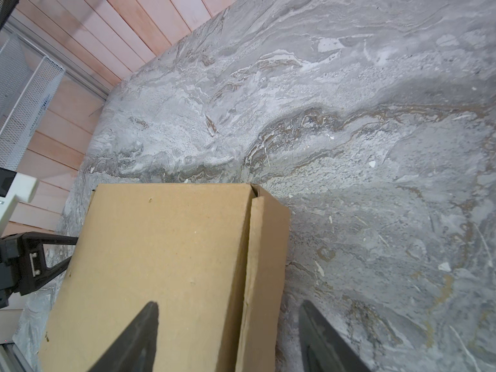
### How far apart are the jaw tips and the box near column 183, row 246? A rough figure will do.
roughly 9 cm

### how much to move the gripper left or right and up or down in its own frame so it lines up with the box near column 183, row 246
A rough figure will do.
left: 3 cm; down: 3 cm

